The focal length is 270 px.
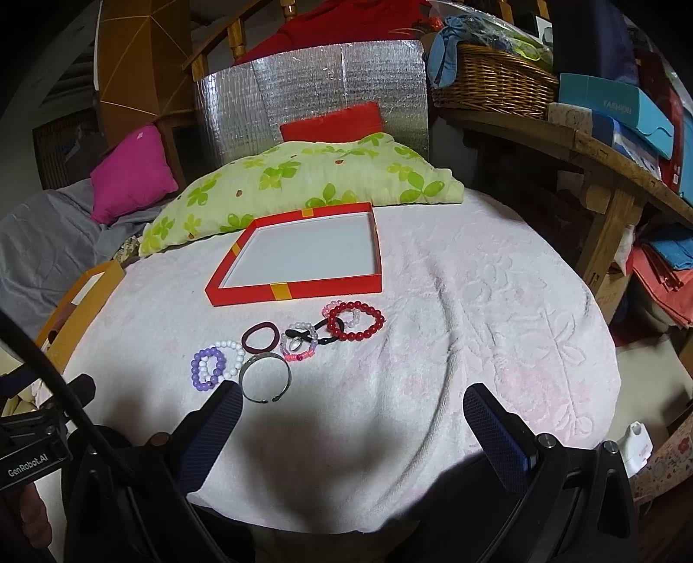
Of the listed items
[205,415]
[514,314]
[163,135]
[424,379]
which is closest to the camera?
[205,415]

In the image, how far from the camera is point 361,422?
23.7cm

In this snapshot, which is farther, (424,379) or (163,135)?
(163,135)

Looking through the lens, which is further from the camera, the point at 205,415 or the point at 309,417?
the point at 309,417

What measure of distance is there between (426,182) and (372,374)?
48.2 cm

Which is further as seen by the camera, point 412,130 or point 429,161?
point 429,161

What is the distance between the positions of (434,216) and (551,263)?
0.27 metres

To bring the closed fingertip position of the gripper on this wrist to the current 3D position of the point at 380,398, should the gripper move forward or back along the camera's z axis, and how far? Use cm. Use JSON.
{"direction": "forward", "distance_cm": 12.3}

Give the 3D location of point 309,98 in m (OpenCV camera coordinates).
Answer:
(-0.170, -0.856, 0.848)

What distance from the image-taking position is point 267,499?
0.638ft

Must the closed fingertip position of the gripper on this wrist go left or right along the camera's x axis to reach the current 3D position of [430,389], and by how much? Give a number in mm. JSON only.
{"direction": "right", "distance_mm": 79}

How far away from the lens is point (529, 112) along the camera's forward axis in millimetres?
468

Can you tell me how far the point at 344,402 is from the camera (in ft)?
0.83

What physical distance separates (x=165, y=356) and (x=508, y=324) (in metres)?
0.47

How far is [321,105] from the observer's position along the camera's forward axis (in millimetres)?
874

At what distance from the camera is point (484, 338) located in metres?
0.29

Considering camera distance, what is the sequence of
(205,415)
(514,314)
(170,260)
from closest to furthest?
(205,415) < (514,314) < (170,260)

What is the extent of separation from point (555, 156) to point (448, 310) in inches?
16.15

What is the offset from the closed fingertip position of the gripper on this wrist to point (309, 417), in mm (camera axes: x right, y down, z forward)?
(-42, 74, 115)

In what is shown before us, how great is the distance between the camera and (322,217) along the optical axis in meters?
0.56

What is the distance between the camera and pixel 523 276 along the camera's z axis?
0.36 meters

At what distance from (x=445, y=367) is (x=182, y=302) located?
428 millimetres

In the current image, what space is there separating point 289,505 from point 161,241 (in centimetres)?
71.2

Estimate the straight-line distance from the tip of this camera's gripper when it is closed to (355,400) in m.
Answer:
0.14

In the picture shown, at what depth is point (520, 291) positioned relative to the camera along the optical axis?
0.34 meters

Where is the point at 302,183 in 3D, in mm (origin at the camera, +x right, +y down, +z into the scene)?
(-114, -281, 567)

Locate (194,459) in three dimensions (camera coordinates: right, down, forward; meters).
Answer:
(-0.048, 0.048, 0.062)
